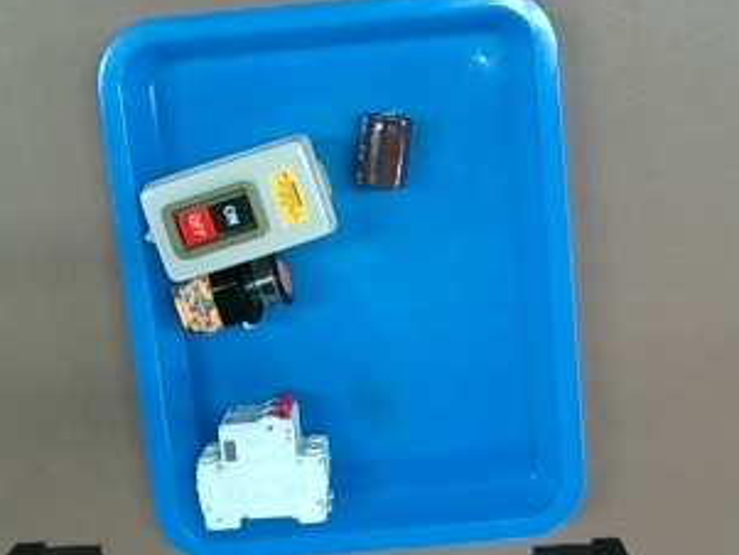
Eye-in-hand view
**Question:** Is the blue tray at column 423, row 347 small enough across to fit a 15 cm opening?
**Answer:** no

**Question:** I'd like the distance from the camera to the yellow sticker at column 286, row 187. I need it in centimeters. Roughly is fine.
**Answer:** approx. 53 cm

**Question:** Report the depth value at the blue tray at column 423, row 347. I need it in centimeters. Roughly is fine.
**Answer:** approx. 60 cm

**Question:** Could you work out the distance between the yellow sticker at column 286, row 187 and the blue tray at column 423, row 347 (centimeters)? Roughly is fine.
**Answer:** approx. 14 cm

